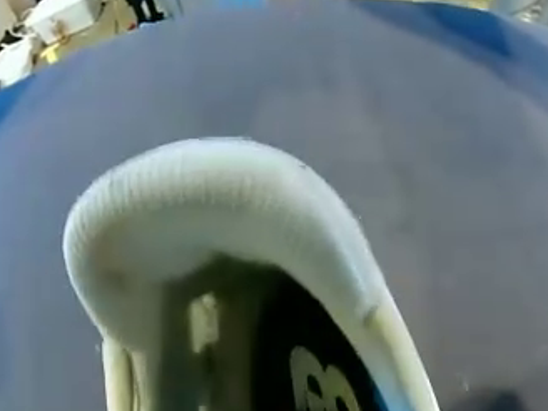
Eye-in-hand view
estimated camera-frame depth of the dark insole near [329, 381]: 9.5 centimeters
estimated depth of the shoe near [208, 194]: 4.5 centimeters
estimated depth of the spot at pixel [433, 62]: 22.5 centimeters
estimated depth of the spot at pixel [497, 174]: 17.9 centimeters
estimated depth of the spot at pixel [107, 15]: 175.7 centimeters
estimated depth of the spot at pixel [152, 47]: 25.2 centimeters
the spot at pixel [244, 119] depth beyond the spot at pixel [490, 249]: 4.7 centimeters
